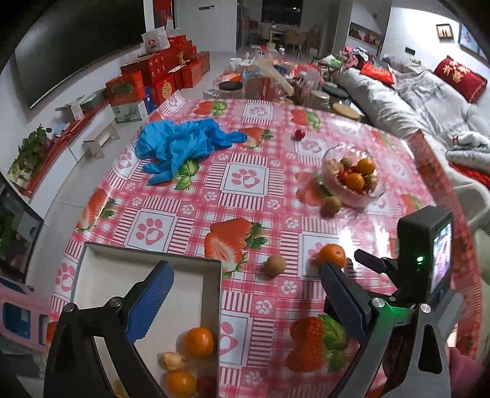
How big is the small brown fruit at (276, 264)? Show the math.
Physical size ≈ 2.8 cm
Edges: (270, 275), (281, 255)
Size in the image = sqrt((281 - 270)^2 + (275 - 255)^2) = 23 px
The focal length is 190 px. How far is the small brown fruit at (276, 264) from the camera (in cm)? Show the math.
Distance = focal length * physical size / size in the image = 190 * 2.8 / 23 = 23.1 cm
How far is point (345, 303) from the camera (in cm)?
7.7
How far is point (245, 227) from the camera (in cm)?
26.4
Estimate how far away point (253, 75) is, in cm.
60.4
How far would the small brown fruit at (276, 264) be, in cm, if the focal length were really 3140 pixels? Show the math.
Distance = focal length * physical size / size in the image = 3140 * 2.8 / 23 = 382.3 cm
